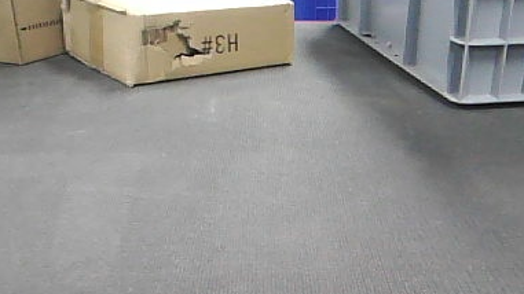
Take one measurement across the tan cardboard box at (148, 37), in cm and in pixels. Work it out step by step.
Physical size ≈ 31.6 cm
Opposite edges: (66, 38), (293, 36)
Size in pixels = √((293 − 66)² + (38 − 36)²) = 227 px
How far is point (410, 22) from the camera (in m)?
0.841
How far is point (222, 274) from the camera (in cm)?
42.6
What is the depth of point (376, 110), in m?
0.738
